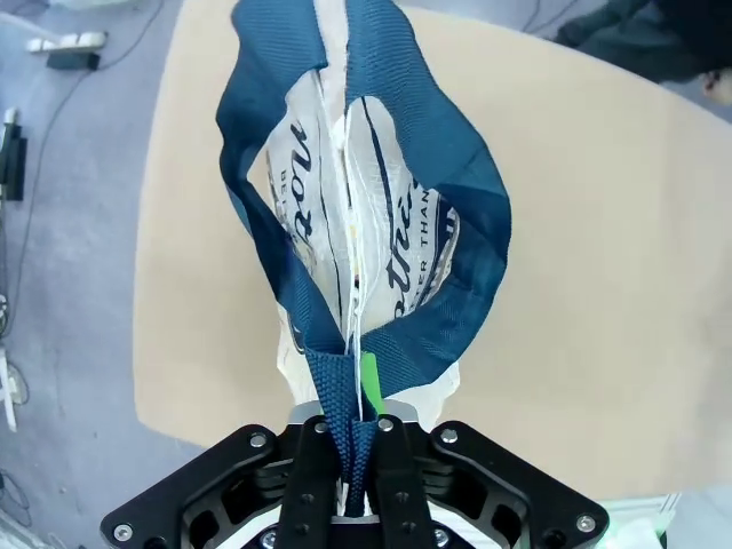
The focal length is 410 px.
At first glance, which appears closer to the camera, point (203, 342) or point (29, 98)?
point (203, 342)

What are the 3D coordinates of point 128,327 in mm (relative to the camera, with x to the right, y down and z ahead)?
(-937, 188, 1450)

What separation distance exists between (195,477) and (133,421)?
1817 mm

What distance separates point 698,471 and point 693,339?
283 mm

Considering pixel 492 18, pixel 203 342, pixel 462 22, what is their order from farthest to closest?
1. pixel 492 18
2. pixel 203 342
3. pixel 462 22

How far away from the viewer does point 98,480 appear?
1.604 metres

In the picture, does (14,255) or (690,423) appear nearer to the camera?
(690,423)

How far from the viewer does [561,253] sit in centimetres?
45.0

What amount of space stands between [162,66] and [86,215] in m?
0.654

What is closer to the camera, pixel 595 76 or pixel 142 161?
pixel 595 76

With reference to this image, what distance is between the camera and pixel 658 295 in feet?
1.490

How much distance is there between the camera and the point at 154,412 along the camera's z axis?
513mm

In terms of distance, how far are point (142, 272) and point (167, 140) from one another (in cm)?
16.8

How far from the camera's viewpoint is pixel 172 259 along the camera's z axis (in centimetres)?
46.9

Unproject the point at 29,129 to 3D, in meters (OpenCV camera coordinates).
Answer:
(-1.498, -0.669, 1.316)

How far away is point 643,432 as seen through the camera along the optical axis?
0.494m

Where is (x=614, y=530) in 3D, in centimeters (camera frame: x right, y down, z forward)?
(55.9, 56.2, 68.9)

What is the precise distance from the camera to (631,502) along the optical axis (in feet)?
2.220

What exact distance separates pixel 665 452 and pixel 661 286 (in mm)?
285

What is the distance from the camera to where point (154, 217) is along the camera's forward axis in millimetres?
459

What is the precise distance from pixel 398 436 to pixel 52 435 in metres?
2.311

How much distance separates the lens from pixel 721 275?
44.3 centimetres

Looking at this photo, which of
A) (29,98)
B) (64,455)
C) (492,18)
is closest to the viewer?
(492,18)
